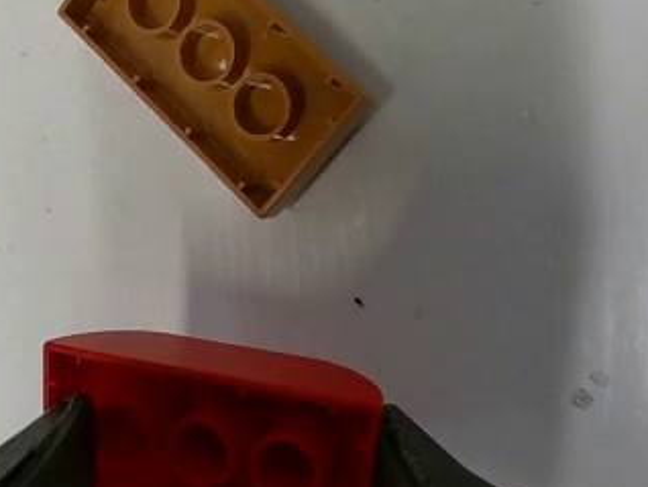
depth of the red brick at column 212, row 449: 13.7 centimeters
range to the spot at column 76, row 84: 18.4 centimeters
nearest to cam (the spot at column 190, row 418|the brown-orange brick at column 212, row 51): the spot at column 190, row 418
lens-to-spot at column 563, row 58 distance: 15.3 centimeters
the red brick at column 212, row 449 to the spot at column 206, row 388 straight line: 1.2 centimeters
distant one of the spot at column 475, row 294, the spot at column 206, row 388: the spot at column 475, row 294
Euclidean distance the brown-orange brick at column 212, row 51 to the spot at column 475, row 294: 7.2 centimeters
